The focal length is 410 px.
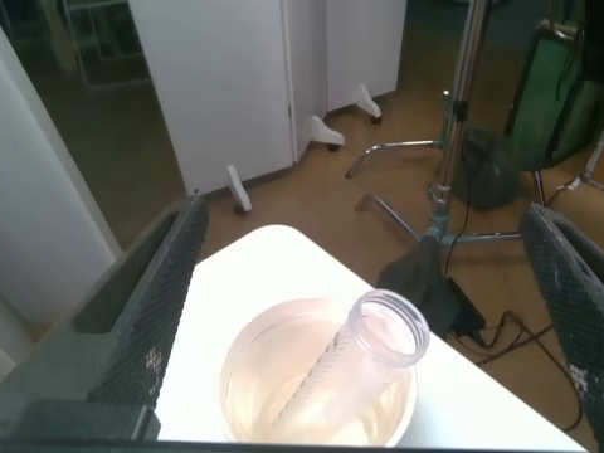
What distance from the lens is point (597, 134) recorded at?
5.025ft

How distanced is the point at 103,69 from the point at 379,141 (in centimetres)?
153.4

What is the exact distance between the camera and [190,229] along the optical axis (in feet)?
0.368

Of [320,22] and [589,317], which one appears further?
[320,22]

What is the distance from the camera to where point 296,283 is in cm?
29.4

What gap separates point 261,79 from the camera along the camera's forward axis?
124.5 cm

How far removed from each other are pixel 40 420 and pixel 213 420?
18.2 centimetres

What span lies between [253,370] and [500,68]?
2500 millimetres

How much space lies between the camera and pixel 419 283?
0.958 metres

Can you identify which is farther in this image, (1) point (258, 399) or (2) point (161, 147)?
(2) point (161, 147)

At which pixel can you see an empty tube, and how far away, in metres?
[363,346], 0.152 metres

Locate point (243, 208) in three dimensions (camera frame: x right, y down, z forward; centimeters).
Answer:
(-19.0, -6.0, 136.4)

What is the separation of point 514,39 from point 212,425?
295.0 centimetres

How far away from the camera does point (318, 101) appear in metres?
1.625

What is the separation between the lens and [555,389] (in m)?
0.909

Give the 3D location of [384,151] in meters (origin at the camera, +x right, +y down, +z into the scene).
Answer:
(0.330, -0.298, 1.612)

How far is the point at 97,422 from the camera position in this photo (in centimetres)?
6.4

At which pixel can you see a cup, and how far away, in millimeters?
[321, 385], 152 millimeters

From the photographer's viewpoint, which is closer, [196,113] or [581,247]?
[581,247]
